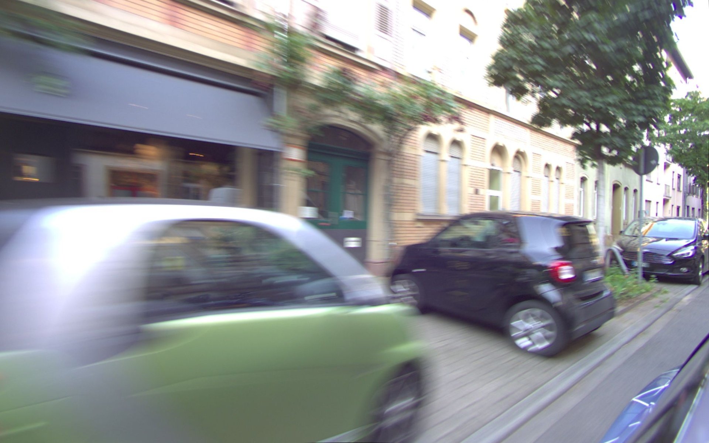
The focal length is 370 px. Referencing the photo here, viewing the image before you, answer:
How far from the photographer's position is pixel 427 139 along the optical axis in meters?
9.80

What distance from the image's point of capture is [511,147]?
1240cm

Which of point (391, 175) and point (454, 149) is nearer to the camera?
point (391, 175)

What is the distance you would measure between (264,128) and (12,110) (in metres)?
2.98

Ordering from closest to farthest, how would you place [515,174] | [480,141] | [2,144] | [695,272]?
[2,144], [695,272], [480,141], [515,174]

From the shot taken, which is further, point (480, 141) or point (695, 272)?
point (480, 141)

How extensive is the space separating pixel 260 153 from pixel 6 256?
5.29 m

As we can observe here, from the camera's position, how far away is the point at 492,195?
12960mm

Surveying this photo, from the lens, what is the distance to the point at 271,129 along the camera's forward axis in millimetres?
5959

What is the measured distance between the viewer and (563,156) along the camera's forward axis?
15.3 meters

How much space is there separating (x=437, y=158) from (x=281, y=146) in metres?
5.60

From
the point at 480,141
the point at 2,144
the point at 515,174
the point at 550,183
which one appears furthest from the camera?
the point at 550,183

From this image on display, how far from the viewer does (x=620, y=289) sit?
278 inches

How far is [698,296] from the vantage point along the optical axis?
730 cm

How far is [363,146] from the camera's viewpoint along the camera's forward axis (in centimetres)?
882

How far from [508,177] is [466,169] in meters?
2.58

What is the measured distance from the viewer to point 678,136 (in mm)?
17206

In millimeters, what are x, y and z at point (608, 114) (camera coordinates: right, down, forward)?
(4861, -1853, 6885)

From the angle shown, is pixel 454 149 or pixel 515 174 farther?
pixel 515 174

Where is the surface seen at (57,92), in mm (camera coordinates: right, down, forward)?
(-3346, -1373, 4189)

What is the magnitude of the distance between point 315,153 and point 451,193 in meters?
4.85

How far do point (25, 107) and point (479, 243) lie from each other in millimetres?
5403

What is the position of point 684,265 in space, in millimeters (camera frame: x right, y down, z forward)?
(7845, 1087, 8589)
